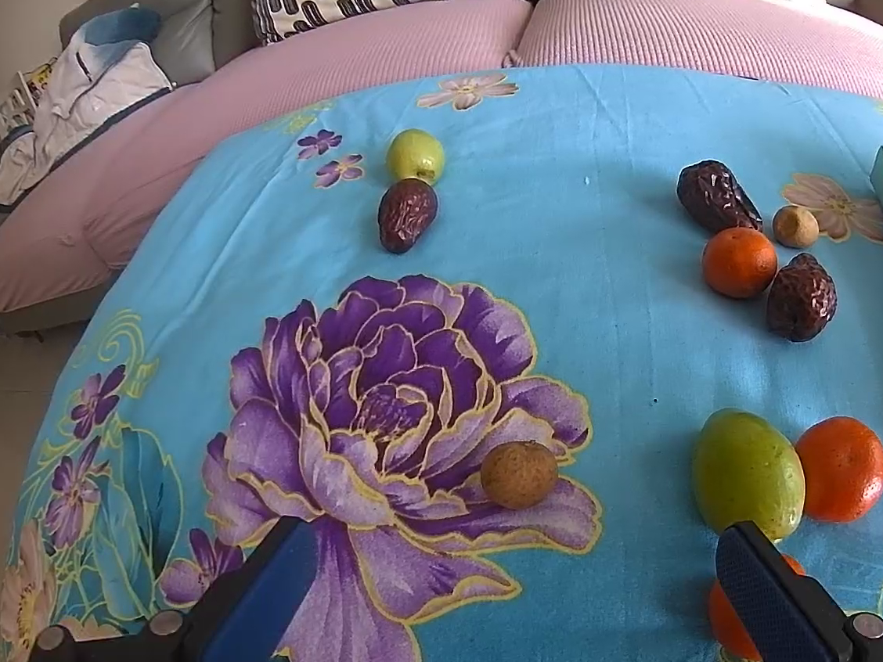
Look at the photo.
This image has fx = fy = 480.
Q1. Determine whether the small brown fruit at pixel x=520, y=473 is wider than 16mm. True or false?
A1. true

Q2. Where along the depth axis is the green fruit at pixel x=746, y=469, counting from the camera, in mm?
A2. The green fruit at pixel x=746, y=469 is at a depth of 139mm.

